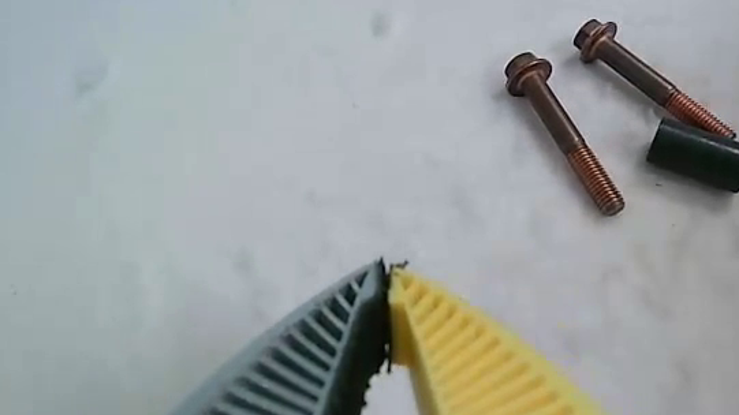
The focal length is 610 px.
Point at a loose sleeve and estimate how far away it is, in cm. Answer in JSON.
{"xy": [700, 157], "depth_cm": 21.8}
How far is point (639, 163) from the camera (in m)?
0.232
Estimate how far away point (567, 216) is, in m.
0.223
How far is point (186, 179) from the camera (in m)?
0.249
